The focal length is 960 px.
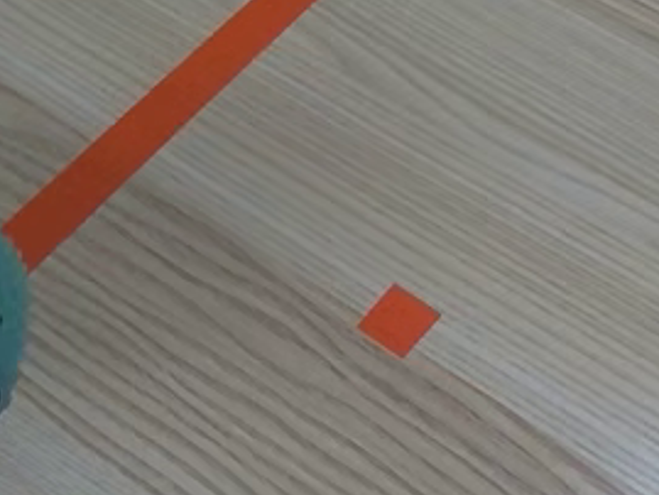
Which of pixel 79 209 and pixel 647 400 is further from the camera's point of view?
pixel 79 209

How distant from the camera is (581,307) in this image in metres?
0.306

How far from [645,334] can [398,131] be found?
0.113m

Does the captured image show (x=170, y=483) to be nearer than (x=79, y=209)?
Yes

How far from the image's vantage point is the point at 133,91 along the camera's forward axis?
1.175 ft

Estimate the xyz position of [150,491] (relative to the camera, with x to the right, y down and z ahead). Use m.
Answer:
(-0.050, 0.070, 0.288)

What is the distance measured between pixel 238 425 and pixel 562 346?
10.2cm

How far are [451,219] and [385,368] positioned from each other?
0.058m

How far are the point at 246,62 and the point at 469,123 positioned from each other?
8.5 centimetres

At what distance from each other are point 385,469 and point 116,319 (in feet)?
0.319

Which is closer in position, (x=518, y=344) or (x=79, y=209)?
(x=518, y=344)

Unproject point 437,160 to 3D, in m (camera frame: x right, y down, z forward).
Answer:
(0.038, -0.031, 0.337)

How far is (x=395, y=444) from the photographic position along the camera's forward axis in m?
0.289

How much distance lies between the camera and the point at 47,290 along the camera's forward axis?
0.322m

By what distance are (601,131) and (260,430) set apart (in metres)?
0.159

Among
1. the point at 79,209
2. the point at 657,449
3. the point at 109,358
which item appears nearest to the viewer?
the point at 657,449

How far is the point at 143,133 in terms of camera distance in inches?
13.75

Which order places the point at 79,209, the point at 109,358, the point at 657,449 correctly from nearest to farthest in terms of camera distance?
the point at 657,449
the point at 109,358
the point at 79,209

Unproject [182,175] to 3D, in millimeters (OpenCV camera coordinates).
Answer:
(-48, -25, 340)

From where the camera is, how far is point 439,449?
0.942 feet

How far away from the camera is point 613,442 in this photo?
0.284 meters

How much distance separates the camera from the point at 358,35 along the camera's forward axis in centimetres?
36.7

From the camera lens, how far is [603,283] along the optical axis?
1.015ft
